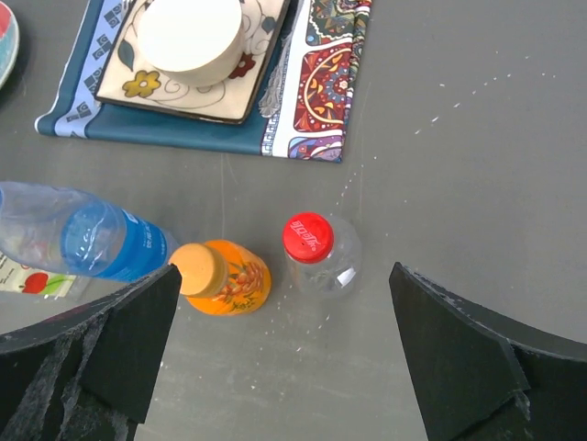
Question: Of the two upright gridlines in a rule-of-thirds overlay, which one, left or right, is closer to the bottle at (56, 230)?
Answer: Left

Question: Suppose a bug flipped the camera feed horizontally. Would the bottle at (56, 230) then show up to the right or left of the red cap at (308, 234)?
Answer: Right

